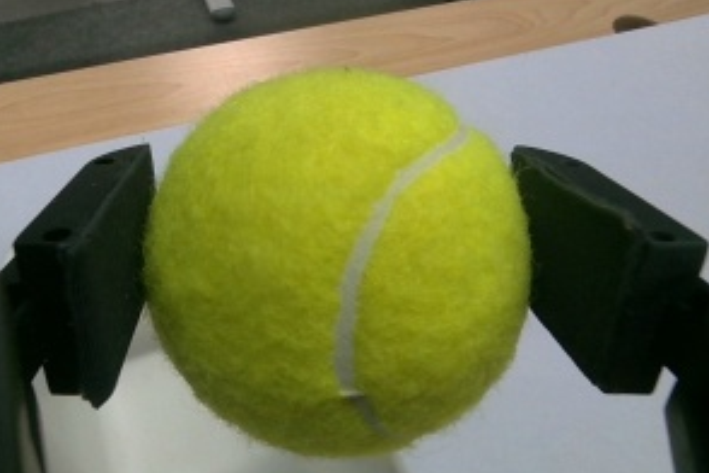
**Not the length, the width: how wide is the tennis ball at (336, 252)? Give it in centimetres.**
Roughly 5.5 centimetres

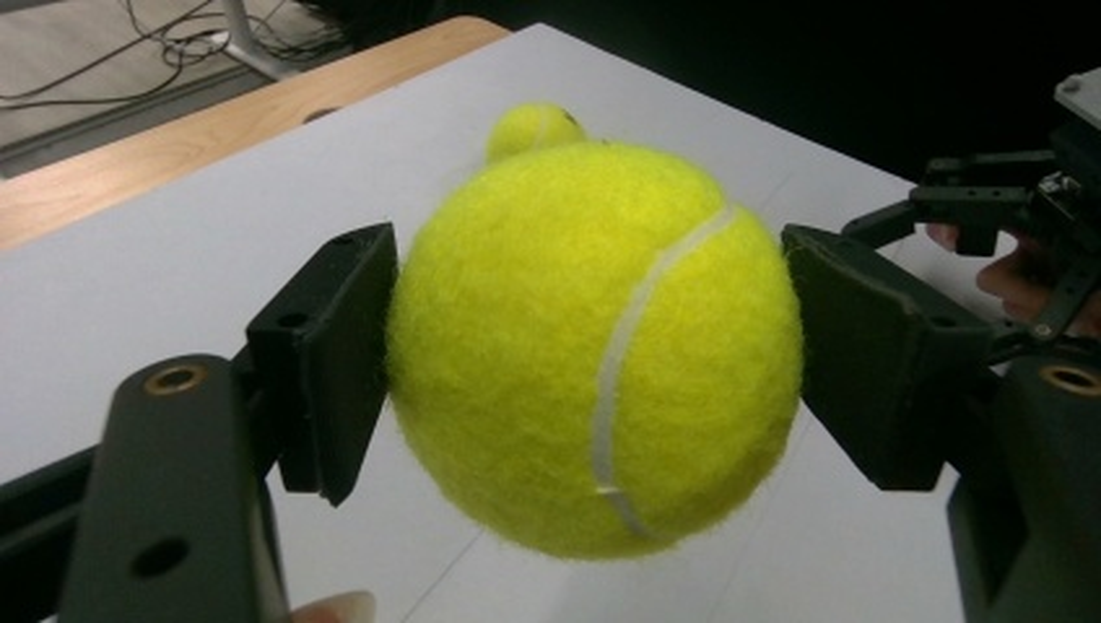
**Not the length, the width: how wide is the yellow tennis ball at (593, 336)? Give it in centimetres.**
Roughly 5.4 centimetres

